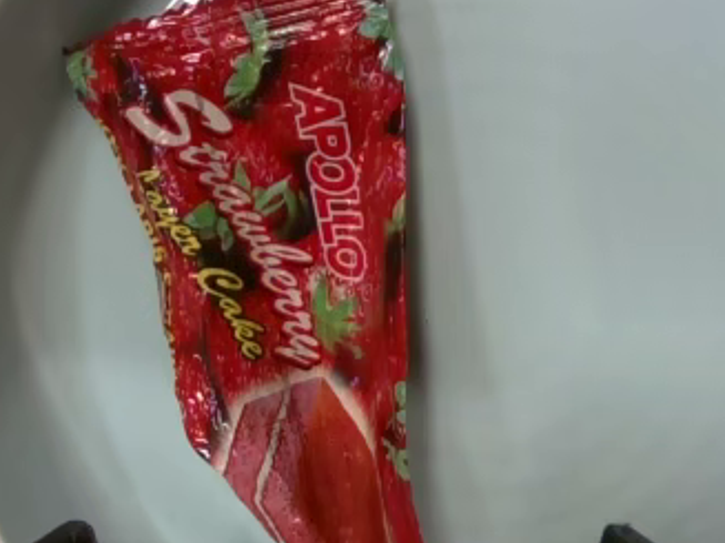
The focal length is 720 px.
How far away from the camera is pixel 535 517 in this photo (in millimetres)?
132

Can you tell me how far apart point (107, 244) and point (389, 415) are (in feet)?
0.194

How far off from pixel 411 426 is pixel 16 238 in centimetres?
7.8

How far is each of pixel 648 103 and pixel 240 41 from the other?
0.071 metres

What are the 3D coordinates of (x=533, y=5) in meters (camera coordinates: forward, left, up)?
(0.126, -0.029, 0.046)

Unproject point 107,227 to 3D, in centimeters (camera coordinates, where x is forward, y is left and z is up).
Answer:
(12.9, 4.6, 0.8)

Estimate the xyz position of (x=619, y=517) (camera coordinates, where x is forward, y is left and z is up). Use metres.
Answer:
(0.132, -0.047, -0.045)

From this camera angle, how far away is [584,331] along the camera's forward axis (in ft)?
0.428

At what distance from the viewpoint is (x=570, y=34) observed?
0.126m

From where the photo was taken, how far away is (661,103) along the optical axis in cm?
12.7

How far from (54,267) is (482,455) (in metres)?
0.085

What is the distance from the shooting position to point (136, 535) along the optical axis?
0.132 m

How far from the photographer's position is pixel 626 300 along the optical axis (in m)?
0.130

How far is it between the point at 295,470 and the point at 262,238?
0.040 meters

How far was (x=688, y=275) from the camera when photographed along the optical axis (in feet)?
0.424

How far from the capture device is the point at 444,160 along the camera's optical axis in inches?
5.07

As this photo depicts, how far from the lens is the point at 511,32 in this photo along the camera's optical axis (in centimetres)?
12.6

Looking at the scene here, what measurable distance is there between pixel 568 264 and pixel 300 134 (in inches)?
2.08
